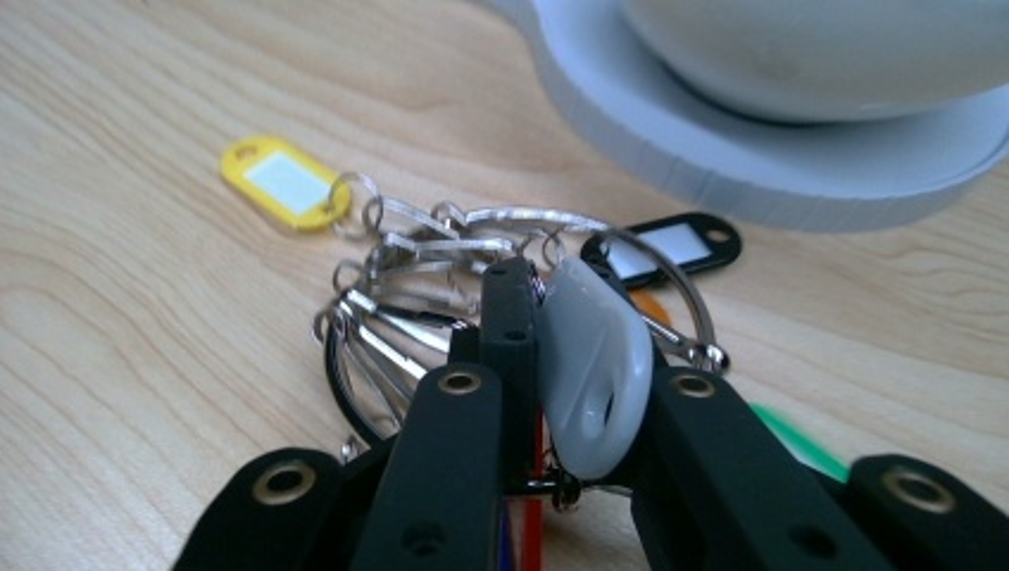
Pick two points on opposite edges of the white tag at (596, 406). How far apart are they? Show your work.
Actual size: about 3.5 cm
Edges: (596, 274), (596, 479)
Apparent size = 479 - 274 = 205 px
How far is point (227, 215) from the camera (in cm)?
15.1
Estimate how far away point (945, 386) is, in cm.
13.0
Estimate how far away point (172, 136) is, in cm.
16.7
